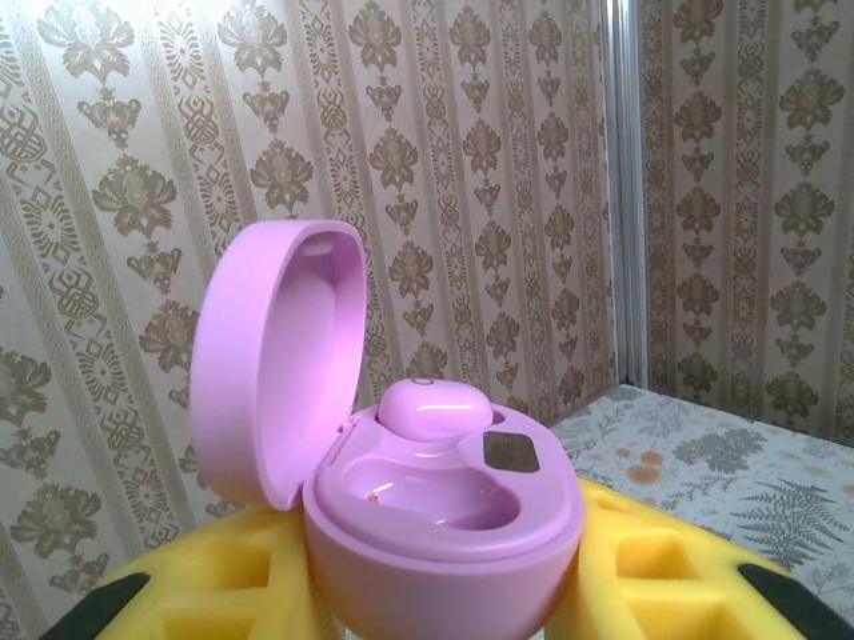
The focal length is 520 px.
Query: If you had to point to where the lid at column 276, row 350 is, would you point right or left of centre?
A: right
B: left
Result: B
Query: Sweeping the gripper from the image's right edge toward its left edge, which object does it meet first, the lid at column 276, row 350 or the seated earbud at column 422, row 410?
A: the seated earbud
B: the lid
Result: A
